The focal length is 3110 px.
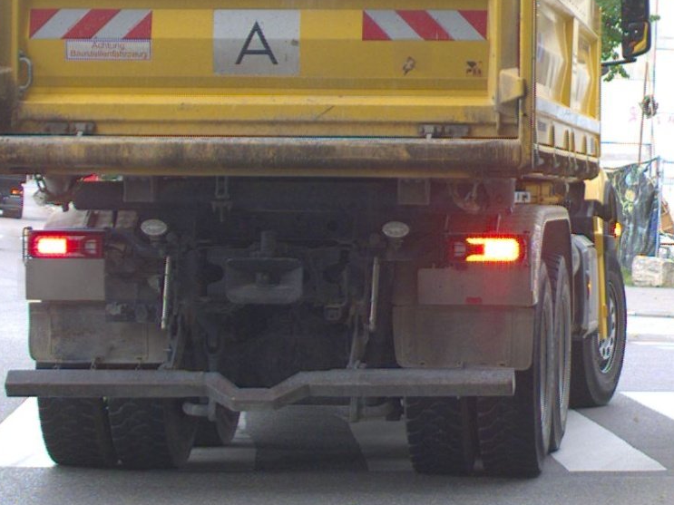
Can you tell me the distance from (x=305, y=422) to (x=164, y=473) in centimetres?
331

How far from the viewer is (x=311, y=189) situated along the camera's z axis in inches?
572

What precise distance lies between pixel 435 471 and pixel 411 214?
1608mm

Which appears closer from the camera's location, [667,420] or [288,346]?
[288,346]

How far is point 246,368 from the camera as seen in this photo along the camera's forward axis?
49.6 ft

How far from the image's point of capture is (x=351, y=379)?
49.4 feet

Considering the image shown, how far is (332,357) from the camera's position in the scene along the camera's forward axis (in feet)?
49.6

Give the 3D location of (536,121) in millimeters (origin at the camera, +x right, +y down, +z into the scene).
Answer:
(885, -581, 13775)

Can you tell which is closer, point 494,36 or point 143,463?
point 494,36

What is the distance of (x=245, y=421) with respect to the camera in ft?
54.2

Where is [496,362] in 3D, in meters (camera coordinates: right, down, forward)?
(0.74, 0.51, 14.51)

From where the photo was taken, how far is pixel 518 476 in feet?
49.1

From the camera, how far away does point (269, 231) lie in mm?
14656

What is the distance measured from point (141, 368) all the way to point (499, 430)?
5.78 feet

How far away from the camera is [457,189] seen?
14.5m

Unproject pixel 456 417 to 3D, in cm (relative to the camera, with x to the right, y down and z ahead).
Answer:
(57, 78, 1474)

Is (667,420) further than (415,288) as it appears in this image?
Yes

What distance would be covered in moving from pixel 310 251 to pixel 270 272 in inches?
10.7

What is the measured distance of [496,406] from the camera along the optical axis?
15.0 m

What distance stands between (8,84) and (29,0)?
1.27ft

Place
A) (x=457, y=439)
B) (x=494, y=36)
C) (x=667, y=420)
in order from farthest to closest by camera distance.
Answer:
(x=667, y=420) > (x=457, y=439) > (x=494, y=36)

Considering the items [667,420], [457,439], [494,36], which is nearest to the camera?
[494,36]

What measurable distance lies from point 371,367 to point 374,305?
2.67ft
